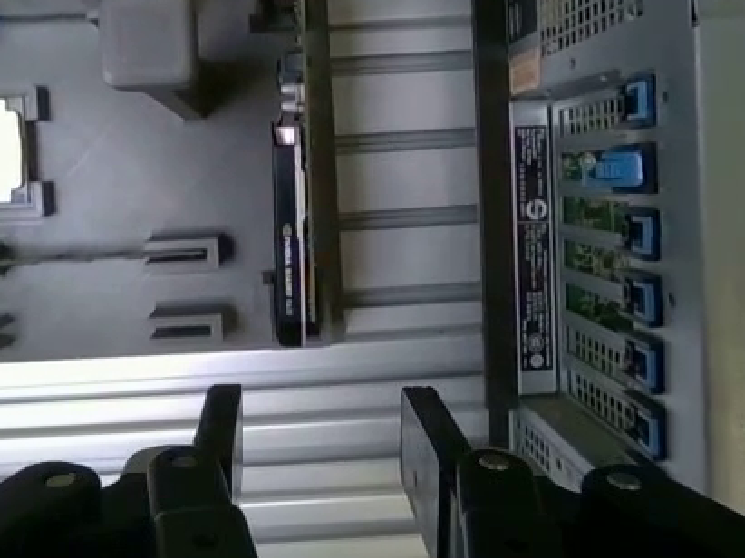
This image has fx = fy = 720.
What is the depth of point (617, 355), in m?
0.288
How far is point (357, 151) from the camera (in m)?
0.363
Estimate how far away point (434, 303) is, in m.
0.365
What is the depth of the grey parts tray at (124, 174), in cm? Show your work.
True size ~ 16.4 cm
Opposite edges: (89, 24), (106, 353)
Size in the image = sqrt((106 - 89)**2 + (353 - 24)**2) = 329 px
Depth = focal length * true size / size in the image = 720 * 16.4 / 329 = 35.9 cm
